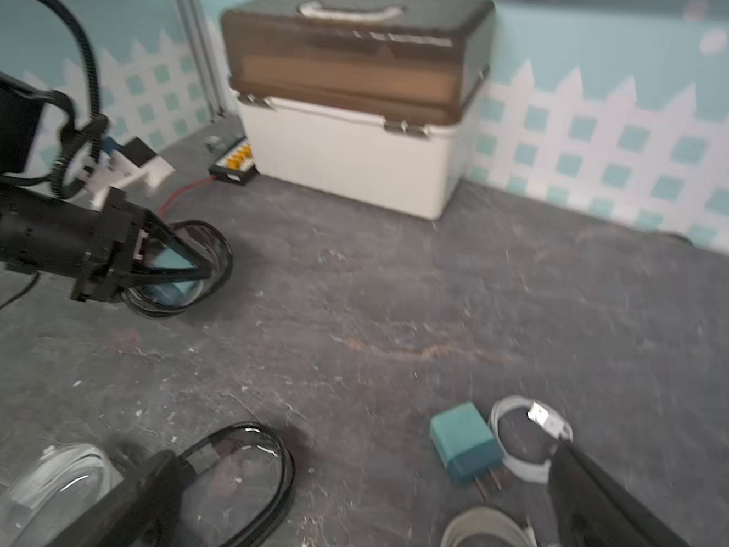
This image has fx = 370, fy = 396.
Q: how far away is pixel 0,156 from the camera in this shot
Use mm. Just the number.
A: 248
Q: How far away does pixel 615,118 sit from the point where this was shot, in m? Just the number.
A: 0.473
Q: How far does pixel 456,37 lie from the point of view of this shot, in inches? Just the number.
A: 14.2
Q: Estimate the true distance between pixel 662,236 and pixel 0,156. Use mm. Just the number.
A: 678
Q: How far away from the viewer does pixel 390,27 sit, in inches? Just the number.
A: 15.1
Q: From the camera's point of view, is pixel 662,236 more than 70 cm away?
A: no
